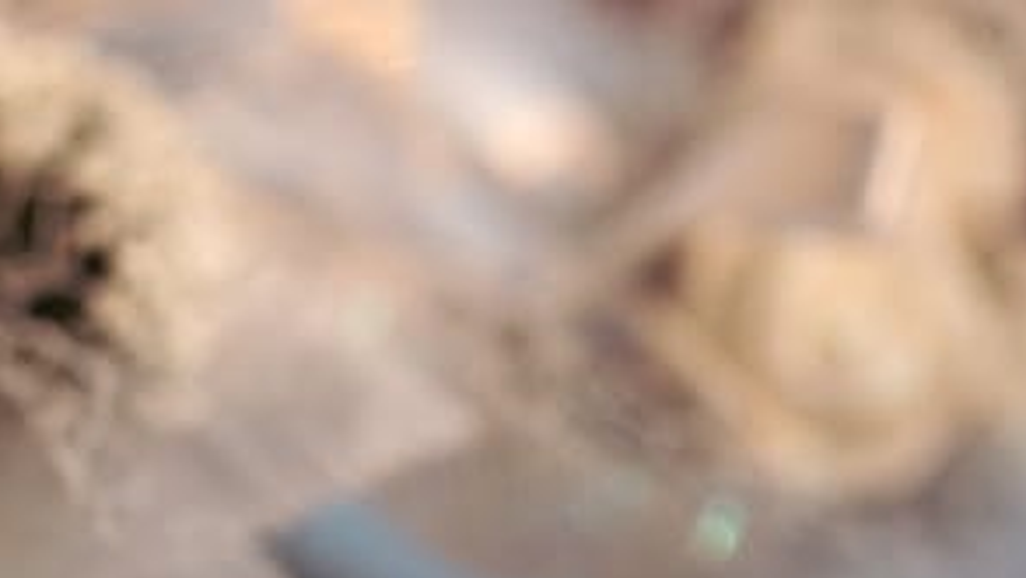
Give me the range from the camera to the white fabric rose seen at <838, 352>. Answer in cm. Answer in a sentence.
Relative to the camera, the white fabric rose seen at <838, 352> sits at a depth of 24.2 cm.
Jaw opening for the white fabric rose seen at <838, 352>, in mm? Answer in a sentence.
Width-wise, the white fabric rose seen at <838, 352> comes in at 23 mm.
